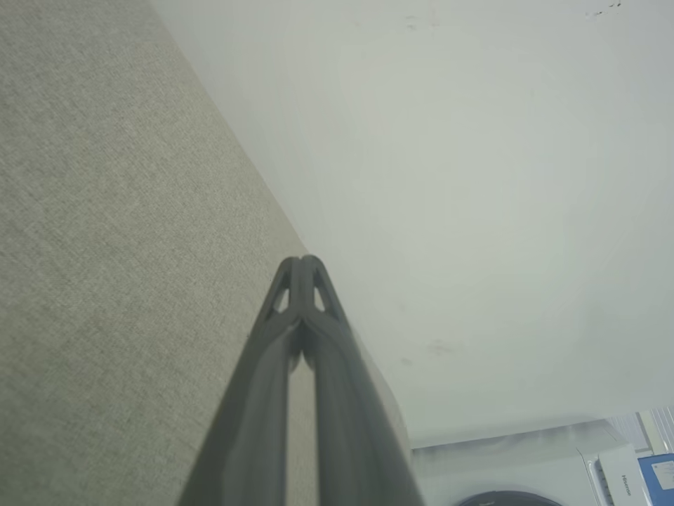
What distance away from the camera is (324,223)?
2.213 feet

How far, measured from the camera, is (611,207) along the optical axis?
671 millimetres

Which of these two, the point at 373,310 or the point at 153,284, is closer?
the point at 153,284

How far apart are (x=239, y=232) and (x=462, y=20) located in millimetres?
442

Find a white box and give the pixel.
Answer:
(620, 472)

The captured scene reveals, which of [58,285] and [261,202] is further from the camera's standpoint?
[261,202]

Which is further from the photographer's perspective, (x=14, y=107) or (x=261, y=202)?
(x=261, y=202)

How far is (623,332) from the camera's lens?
863mm

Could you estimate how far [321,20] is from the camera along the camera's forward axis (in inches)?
18.67

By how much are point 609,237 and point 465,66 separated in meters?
0.48

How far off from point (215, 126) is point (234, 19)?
0.25 metres

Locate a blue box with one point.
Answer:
(668,479)

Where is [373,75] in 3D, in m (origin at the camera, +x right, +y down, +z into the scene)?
(0.055, -0.270, 0.518)

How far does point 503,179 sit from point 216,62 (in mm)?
517

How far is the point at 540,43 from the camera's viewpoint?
0.50m

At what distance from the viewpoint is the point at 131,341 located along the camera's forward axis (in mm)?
172

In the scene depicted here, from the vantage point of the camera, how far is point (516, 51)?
1.654 feet

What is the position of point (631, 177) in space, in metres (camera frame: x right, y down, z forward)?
(0.535, -0.137, 0.638)

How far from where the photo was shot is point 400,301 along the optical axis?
2.621 feet
